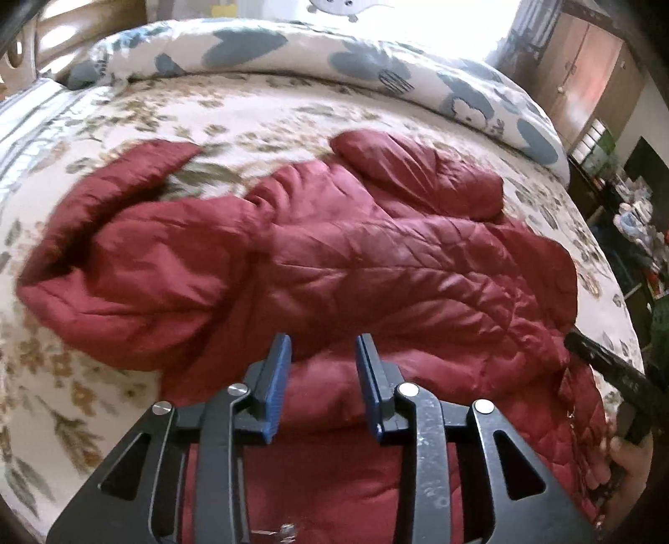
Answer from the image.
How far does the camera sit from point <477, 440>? About 5.2 cm
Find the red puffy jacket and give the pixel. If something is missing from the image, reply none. <356, 268>
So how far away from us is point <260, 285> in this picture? About 14.2 cm
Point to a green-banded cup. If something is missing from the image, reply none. none
